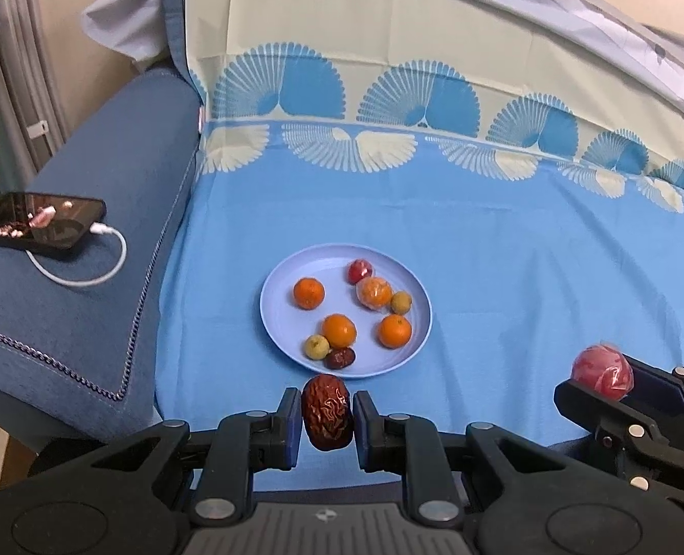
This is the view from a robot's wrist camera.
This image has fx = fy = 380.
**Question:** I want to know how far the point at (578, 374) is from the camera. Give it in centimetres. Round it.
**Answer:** It's 14 cm away.

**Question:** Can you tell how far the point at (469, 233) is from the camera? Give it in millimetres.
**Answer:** Roughly 580 mm.

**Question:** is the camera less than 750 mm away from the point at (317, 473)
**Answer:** Yes

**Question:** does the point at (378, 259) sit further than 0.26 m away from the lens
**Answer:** Yes

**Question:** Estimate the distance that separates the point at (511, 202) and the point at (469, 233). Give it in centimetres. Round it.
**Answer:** The distance is about 15 cm.

